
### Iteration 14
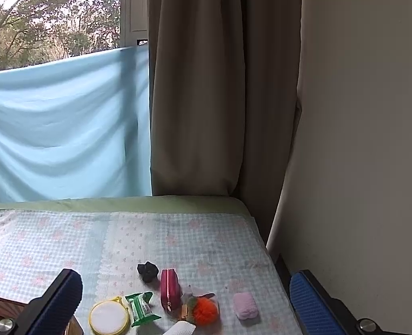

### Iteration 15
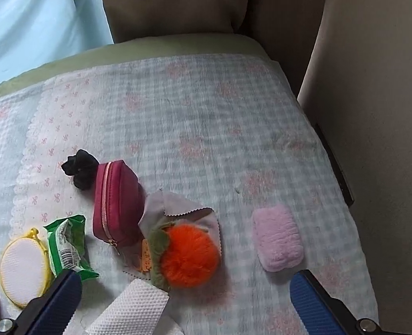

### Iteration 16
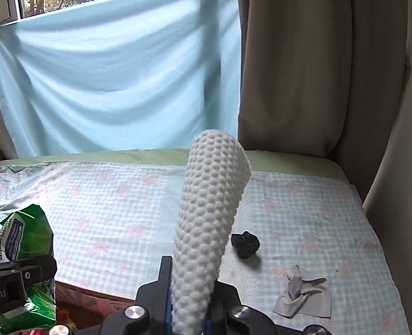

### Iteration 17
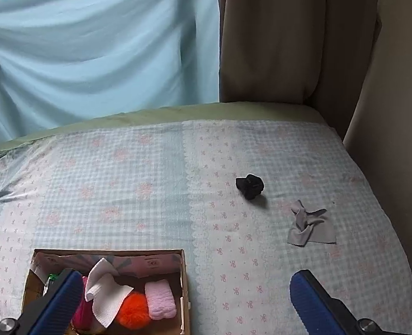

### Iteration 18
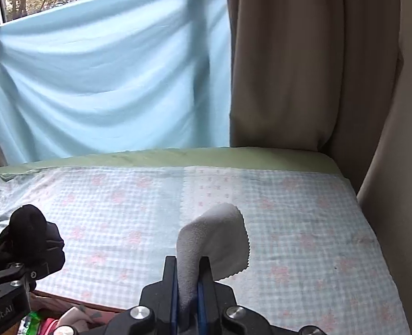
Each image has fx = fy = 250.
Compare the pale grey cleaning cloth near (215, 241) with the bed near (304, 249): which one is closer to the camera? The pale grey cleaning cloth.
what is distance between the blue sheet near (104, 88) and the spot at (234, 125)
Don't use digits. Five hundred fifty-four millimetres.
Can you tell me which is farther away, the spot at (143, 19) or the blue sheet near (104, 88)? The blue sheet near (104, 88).
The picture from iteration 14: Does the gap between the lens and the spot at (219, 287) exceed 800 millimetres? Nope.
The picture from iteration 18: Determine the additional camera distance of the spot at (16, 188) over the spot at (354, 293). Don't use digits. Three hundred thirteen millimetres.
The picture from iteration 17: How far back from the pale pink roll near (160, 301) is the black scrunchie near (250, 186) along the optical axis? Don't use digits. One hundred ninety millimetres.
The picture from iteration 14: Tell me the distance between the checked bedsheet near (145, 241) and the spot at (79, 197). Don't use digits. Six hundred forty-one millimetres.
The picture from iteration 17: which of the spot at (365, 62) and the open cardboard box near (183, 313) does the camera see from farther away The spot at (365, 62).
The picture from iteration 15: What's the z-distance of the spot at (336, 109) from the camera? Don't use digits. Five hundred fifty-five millimetres.
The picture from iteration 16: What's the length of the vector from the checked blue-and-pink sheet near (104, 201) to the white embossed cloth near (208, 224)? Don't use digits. Six hundred fifty-three millimetres.
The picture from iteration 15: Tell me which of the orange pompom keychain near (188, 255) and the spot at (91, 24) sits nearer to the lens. The orange pompom keychain near (188, 255).
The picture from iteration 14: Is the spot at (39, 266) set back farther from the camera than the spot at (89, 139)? Nope.
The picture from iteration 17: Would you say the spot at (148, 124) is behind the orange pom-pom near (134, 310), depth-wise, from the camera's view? Yep.
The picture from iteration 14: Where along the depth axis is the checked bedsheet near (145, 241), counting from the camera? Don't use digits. Seven hundred seventy-four millimetres.
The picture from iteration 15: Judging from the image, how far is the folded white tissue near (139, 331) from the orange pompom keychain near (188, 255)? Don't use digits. One hundred nine millimetres.
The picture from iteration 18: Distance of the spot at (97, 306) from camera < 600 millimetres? Yep.
